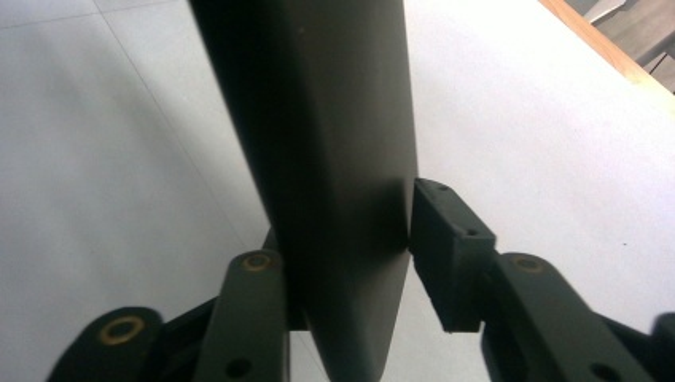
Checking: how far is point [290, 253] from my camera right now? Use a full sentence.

In camera coordinates, point [290, 253] has a depth of 70 millimetres.

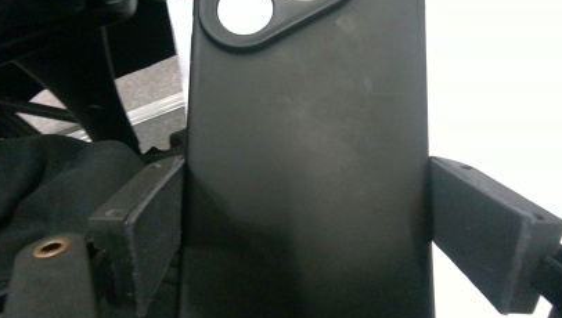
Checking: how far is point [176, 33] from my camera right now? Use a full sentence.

In camera coordinates, point [176, 33] has a depth of 395 millimetres.

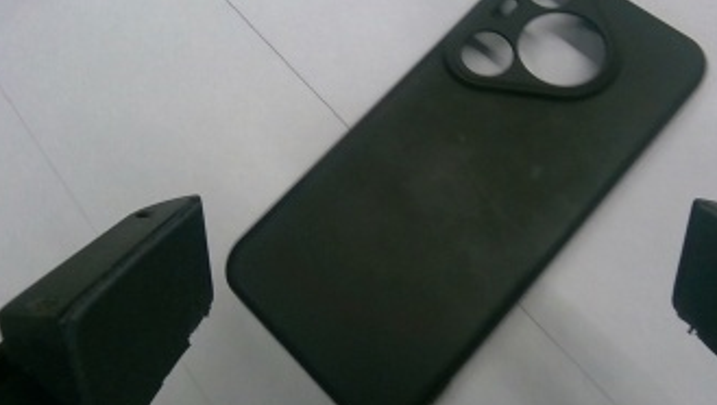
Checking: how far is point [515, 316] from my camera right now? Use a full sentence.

In camera coordinates, point [515, 316] has a depth of 144 millimetres.

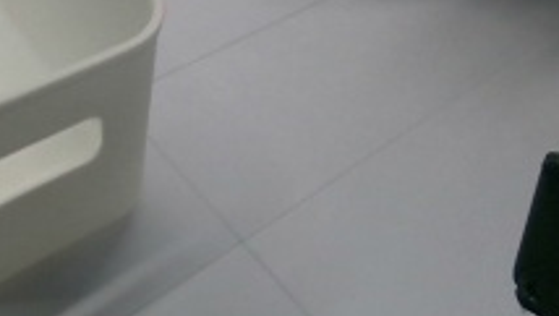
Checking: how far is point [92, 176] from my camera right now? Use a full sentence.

In camera coordinates, point [92, 176] has a depth of 177 millimetres.

